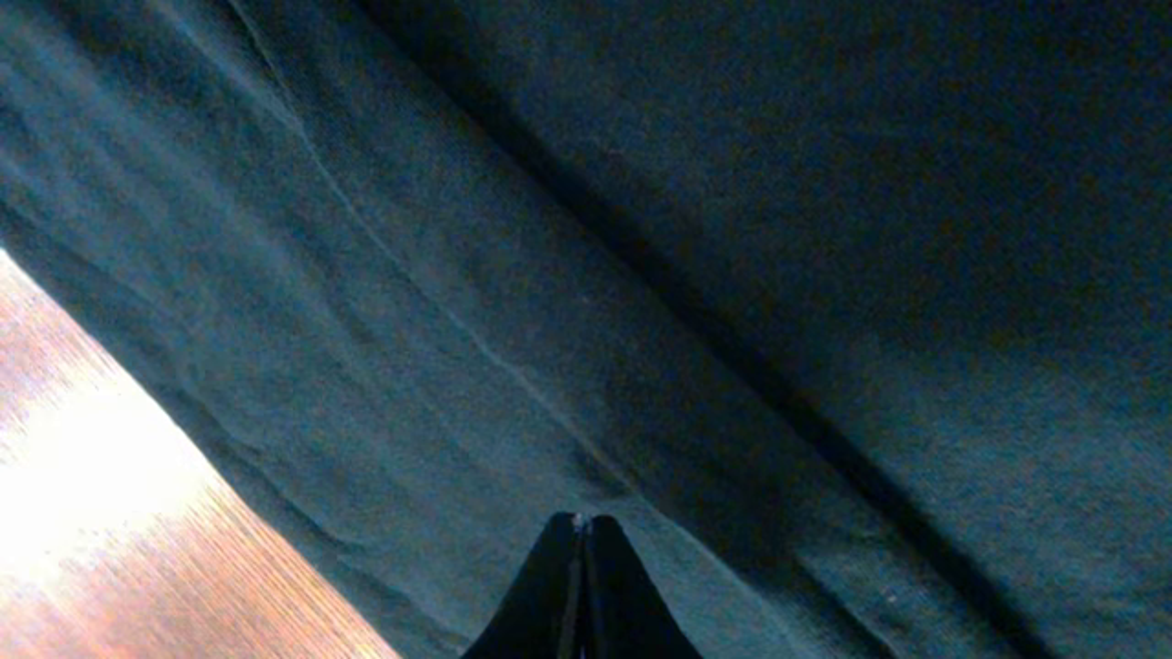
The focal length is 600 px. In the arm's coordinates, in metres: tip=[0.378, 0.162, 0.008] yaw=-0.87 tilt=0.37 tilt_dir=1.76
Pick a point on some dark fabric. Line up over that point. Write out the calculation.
Dark fabric: pixel (693, 266)
Going straight down, the gripper lands at: (603, 504)
Offset right in the picture ≈ 0.013 m
Offset up in the picture ≈ 0.044 m
Picture right, in the arm's axes = (cos(yaw), sin(yaw)) = (cos(-0.87), sin(-0.87)) = (0.645, -0.764)
Picture up, in the arm's axes = (-sin(yaw), cos(yaw)) = (0.764, 0.645)
Move = offset right * picture right + offset up * picture up = 0.013 * (0.645, -0.764) + 0.044 * (0.764, 0.645) = (0.042, 0.018) m
New position = tip + move = (0.378, 0.162) + (0.042, 0.018) = (0.420, 0.180) m
Distance to move = sqrt(0.042^2 + 0.018^2) = 0.046 m
Already lined up (within 0.02 m)? 0.046 >= 0.02, so no
